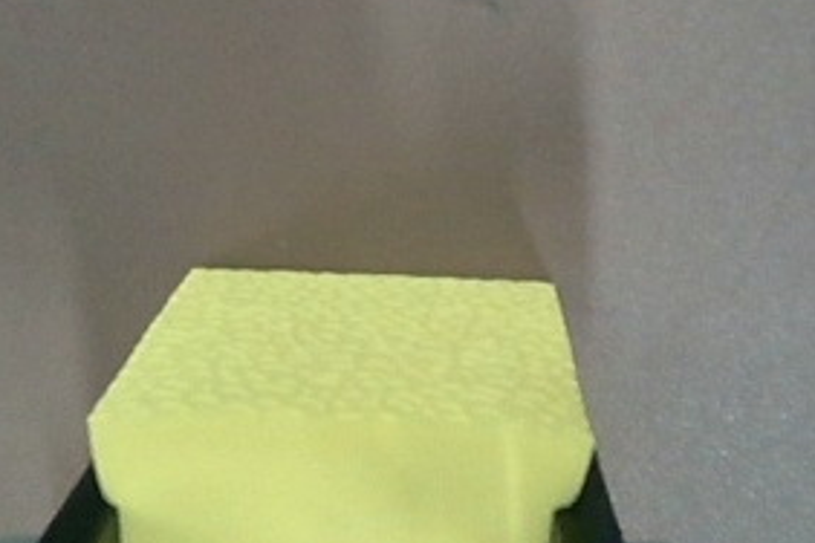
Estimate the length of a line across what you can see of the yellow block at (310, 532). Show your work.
Physical size ≈ 4.9 cm
Opposite edges: (122, 532), (547, 532)
Size in the image = 547 - 122 = 425 px
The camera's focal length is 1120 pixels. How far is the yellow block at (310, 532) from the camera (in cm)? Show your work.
Distance = focal length * physical size / size in the image = 1120 * 4.9 / 425 = 12.9 cm
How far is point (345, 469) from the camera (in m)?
0.13
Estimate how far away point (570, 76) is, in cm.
18.2
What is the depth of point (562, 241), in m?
0.18
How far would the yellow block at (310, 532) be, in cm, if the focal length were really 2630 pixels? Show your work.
Distance = focal length * physical size / size in the image = 2630 * 4.9 / 425 = 30.3 cm
